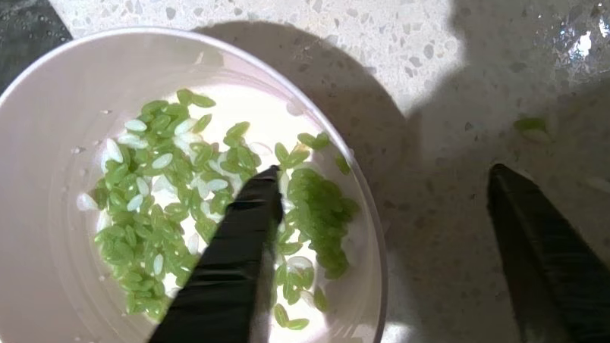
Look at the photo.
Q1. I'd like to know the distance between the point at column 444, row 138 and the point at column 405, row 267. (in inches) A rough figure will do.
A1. approximately 2 inches

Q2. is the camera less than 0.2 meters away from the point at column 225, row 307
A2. yes

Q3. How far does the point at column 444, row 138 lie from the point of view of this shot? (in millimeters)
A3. approximately 150 millimeters

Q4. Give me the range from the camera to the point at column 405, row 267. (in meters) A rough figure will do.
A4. approximately 0.16 meters

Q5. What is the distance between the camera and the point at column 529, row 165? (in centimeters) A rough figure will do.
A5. approximately 14 centimeters

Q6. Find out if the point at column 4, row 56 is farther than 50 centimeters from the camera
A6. no

